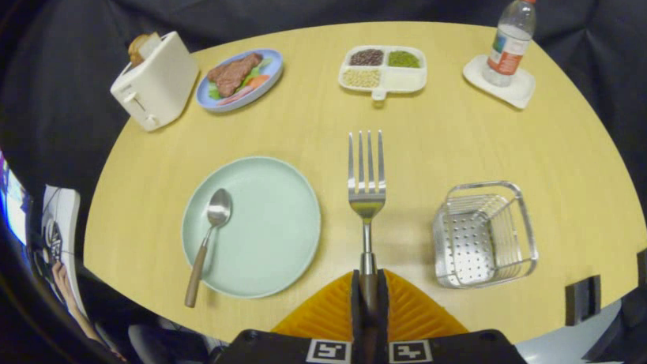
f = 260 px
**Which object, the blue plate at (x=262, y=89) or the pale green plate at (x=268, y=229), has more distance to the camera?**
the blue plate

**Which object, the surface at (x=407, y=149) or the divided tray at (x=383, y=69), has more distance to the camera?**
the divided tray at (x=383, y=69)

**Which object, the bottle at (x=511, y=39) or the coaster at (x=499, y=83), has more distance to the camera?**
the coaster

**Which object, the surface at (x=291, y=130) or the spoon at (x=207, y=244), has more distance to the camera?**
the surface at (x=291, y=130)

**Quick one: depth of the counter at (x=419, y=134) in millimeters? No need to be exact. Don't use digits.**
three hundred forty-five millimetres

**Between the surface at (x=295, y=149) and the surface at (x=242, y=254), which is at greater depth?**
the surface at (x=295, y=149)

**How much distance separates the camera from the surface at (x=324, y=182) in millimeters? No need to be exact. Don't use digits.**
three hundred forty-two millimetres

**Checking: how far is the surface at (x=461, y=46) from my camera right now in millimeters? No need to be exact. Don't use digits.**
four hundred thirty-one millimetres

